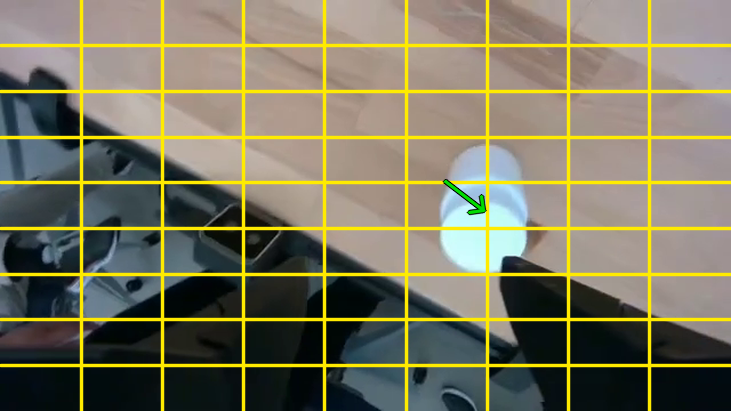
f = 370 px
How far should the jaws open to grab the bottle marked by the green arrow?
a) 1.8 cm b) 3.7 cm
b)
